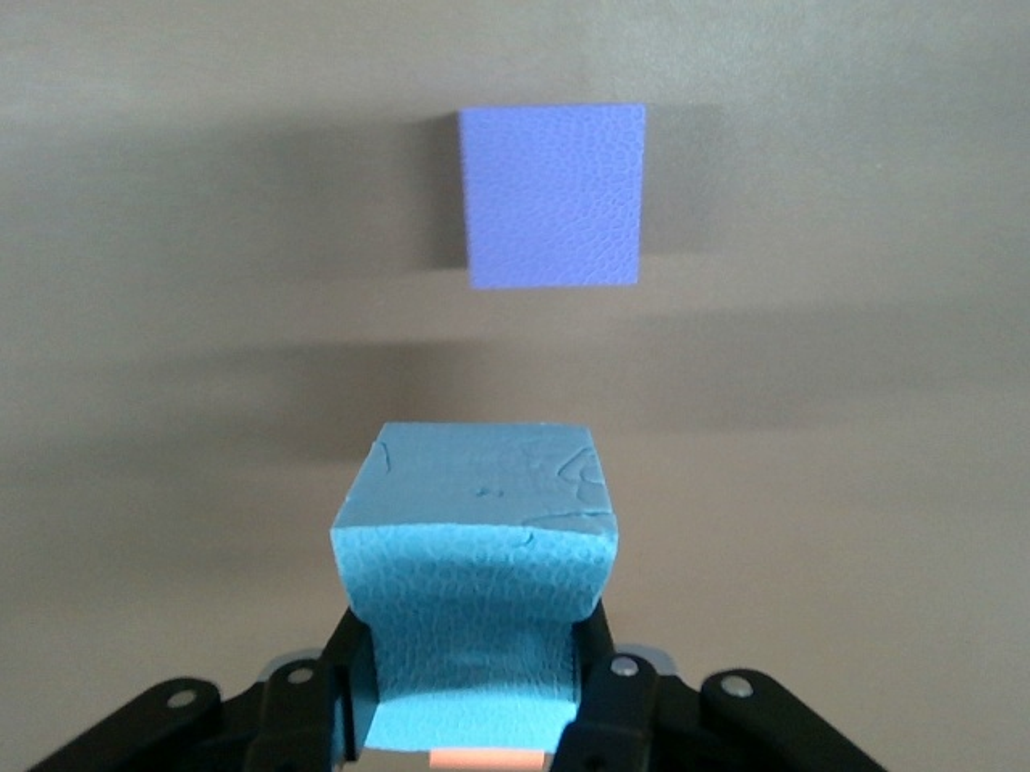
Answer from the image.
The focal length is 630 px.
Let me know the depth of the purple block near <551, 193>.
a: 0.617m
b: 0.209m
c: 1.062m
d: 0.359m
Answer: b
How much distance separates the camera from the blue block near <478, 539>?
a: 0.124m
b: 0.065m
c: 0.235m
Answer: a
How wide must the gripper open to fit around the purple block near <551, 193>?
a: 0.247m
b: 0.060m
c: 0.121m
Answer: b
